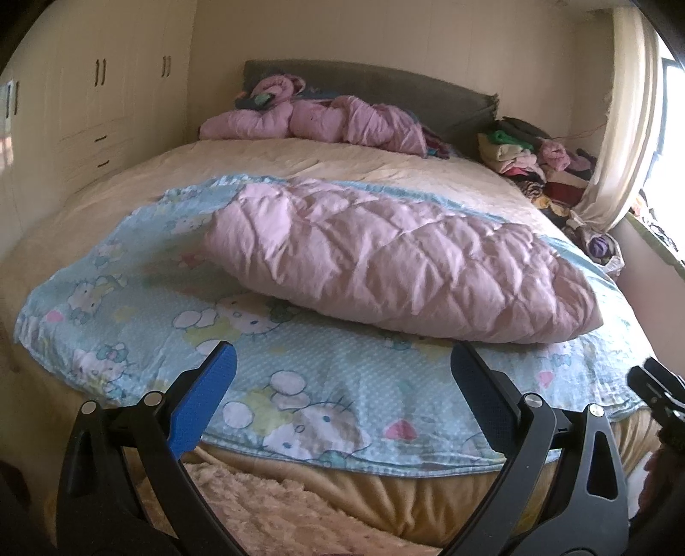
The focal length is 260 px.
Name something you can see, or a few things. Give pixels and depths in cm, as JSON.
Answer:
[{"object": "blue cartoon blanket", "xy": [300, 385], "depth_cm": 23.3}]

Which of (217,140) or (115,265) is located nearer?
(115,265)

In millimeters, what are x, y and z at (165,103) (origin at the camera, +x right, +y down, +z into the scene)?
(-1633, -1564, 1641)

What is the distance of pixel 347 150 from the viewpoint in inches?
47.31

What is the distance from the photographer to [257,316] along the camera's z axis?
11.42 inches

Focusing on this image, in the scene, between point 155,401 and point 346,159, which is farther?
point 346,159

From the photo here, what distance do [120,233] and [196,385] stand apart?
0.542m

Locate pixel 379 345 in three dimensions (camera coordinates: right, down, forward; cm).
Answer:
(4.1, 8.1, 28.2)

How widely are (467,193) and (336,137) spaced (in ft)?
2.696

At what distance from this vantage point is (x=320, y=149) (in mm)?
1152

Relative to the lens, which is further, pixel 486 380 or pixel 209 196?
pixel 209 196

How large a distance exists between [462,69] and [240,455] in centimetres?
262.0

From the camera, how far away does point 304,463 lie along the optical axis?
0.174 metres

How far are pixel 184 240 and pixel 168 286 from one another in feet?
0.463

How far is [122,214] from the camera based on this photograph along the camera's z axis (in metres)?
0.468

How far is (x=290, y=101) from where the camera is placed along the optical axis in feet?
4.400

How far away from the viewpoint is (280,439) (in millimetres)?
188

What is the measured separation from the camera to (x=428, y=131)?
1415 millimetres
